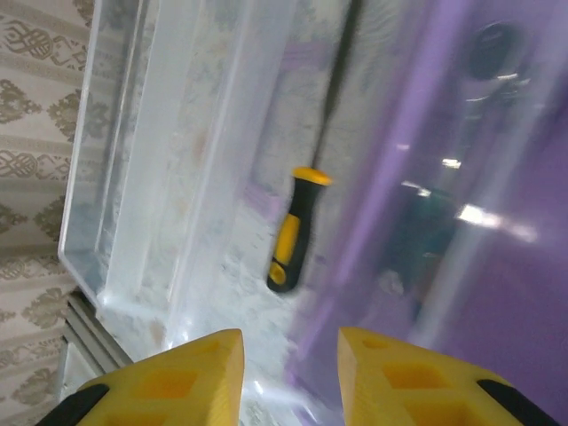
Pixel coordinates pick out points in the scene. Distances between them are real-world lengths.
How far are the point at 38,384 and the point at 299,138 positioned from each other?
22.71 inches

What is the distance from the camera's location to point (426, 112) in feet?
0.666

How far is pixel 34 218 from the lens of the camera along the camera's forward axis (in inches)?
17.30

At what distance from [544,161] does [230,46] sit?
0.249 m

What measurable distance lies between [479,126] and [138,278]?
365mm

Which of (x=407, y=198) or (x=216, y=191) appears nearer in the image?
(x=407, y=198)

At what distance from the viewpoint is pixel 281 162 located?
0.268 meters

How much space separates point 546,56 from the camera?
16.8 centimetres

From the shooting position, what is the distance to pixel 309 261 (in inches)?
10.00

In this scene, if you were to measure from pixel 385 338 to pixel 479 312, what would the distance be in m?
0.136

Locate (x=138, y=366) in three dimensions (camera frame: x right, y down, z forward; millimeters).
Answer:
(-30, 31, 70)

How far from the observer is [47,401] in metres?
0.553

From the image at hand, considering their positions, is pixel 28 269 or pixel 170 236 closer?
pixel 170 236

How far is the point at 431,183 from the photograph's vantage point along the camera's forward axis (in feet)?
0.662

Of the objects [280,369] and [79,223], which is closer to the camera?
[280,369]

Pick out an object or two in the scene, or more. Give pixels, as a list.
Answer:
- yellow-handled screwdriver [294,222]

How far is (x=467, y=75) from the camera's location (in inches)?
7.45

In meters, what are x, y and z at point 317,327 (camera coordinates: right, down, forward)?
(0.022, 0.083, 0.251)
